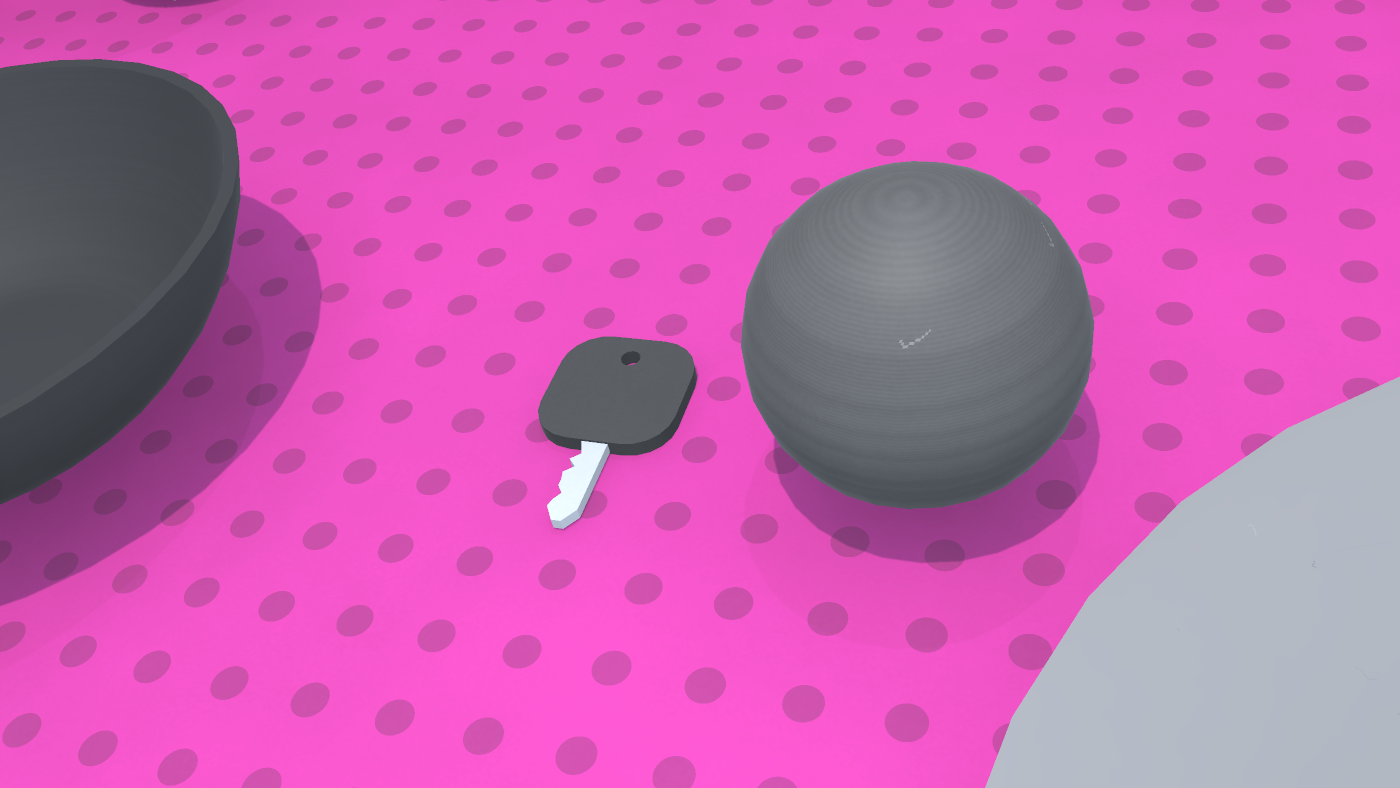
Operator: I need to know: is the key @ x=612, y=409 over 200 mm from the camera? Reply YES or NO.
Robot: YES
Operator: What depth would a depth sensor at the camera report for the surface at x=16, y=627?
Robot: about 244 mm
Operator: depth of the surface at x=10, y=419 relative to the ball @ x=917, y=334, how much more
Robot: about 31 mm
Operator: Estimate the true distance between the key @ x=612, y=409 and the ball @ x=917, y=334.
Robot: about 80 mm
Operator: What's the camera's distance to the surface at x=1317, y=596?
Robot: about 189 mm
